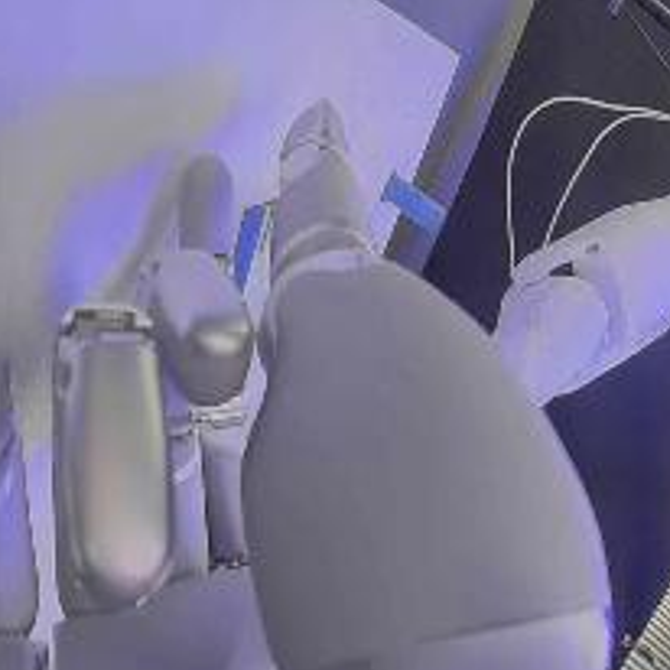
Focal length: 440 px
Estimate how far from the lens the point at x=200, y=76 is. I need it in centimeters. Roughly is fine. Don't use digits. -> ten centimetres
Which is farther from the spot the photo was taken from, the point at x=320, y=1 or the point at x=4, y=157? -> the point at x=320, y=1
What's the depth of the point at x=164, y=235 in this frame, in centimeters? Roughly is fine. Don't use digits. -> twelve centimetres
